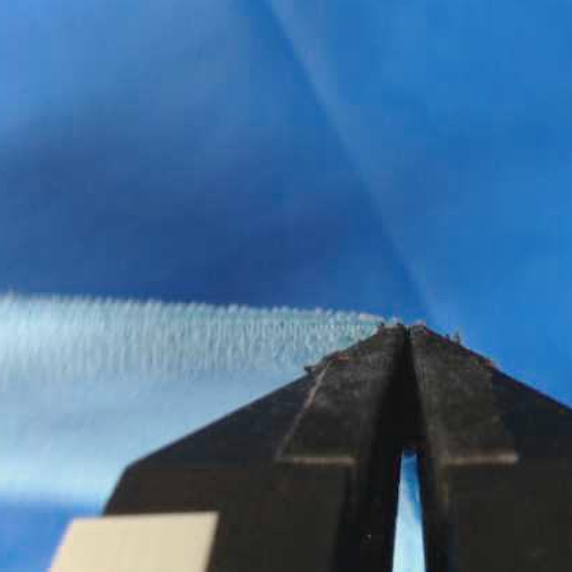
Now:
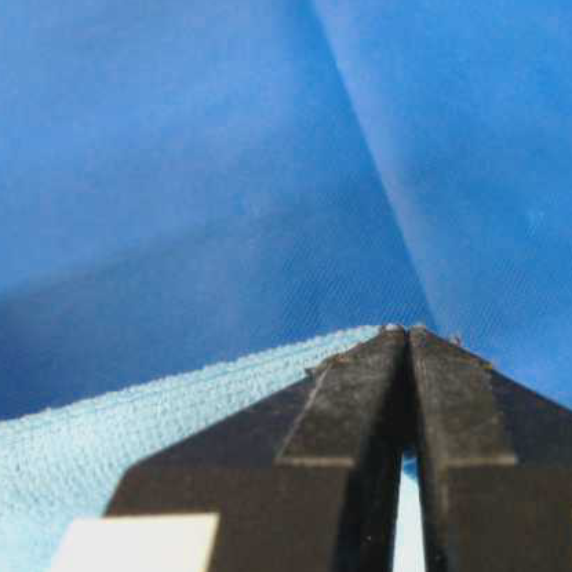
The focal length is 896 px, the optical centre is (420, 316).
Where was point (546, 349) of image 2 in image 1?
[415, 188]
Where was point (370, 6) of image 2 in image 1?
out of view
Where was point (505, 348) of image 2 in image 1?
[385, 191]
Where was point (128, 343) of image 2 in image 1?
[109, 219]
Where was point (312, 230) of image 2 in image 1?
[234, 126]
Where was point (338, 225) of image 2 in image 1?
[253, 120]
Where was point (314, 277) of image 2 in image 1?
[240, 158]
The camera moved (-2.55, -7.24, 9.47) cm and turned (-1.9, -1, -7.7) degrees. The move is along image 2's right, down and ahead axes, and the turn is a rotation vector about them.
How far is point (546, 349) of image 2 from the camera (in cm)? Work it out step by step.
Match in image 1: (415, 188)
Lens distortion: small
With the camera's turn undone = (415, 188) rotated by (1.9, 1, 7.7) degrees = (450, 159)
Parallax in y = 159 - 349 = -190 px
Pixels from centre = 159 - 316 = -157 px
Depth = (focal length * move down - pixels from centre * move ahead) / parallax = (896 * (-7.24) - (-157) * 9.47) / (-190) = (-6487.04 - (-1486.79)) / (-190) = -5000.25 / (-190) = 26.3 cm
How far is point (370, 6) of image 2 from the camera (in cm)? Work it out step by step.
Match in image 1: out of view, so can't triangulate
Depth ≈ 28.9 cm
